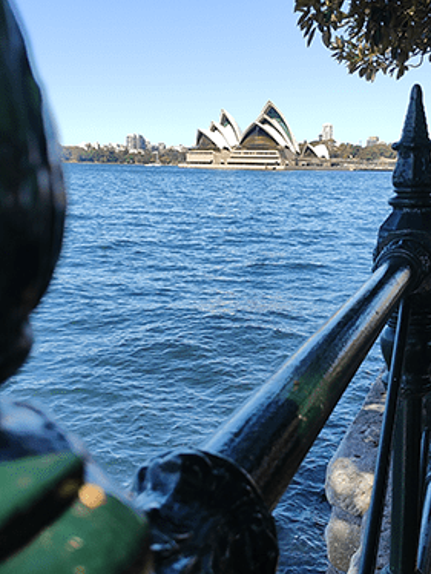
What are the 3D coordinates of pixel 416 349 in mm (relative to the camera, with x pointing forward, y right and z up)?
(1597, 475, -145)

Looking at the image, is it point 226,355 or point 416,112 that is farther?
point 226,355

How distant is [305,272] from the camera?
25030 mm

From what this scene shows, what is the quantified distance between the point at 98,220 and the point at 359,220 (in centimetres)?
1851

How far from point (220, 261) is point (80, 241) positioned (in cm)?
967

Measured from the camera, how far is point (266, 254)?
2976 cm

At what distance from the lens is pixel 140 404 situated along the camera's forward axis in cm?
1144

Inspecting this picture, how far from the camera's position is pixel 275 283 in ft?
75.7

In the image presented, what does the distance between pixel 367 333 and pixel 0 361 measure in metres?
0.73

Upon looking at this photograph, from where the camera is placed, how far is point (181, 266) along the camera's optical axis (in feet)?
87.2

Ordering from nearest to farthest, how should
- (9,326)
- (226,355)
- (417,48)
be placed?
(9,326), (417,48), (226,355)

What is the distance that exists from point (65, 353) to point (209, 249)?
1789cm

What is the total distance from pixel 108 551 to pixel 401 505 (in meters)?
1.49

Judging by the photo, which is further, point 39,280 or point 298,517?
point 298,517

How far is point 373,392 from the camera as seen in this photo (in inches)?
220

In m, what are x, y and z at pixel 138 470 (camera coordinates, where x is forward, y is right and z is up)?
(0.45, -0.05, -0.12)

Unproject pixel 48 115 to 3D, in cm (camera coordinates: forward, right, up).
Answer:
(28, -7, 8)

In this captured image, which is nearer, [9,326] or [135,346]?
[9,326]

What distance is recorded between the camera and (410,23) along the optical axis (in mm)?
5221

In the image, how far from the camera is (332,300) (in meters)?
19.9

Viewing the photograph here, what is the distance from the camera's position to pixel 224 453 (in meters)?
0.54

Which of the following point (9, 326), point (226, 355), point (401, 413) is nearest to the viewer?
point (9, 326)

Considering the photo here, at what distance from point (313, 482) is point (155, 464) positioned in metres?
8.33
